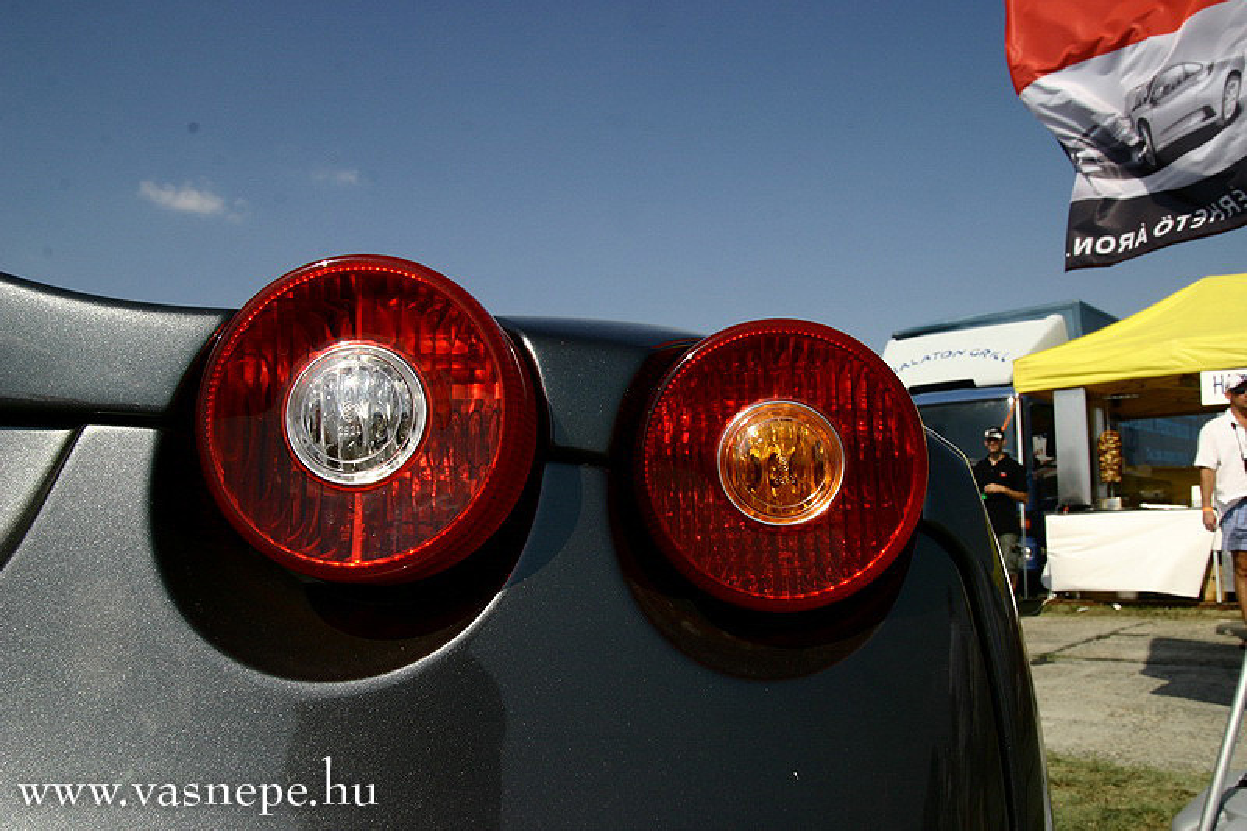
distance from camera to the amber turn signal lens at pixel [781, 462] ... 70.6 centimetres
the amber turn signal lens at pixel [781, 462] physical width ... 7.0 centimetres
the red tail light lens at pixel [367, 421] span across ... 16.8 centimetres
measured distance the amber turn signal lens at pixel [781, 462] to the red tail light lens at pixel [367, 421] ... 22.3 centimetres
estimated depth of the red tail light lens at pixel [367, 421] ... 66.2 centimetres
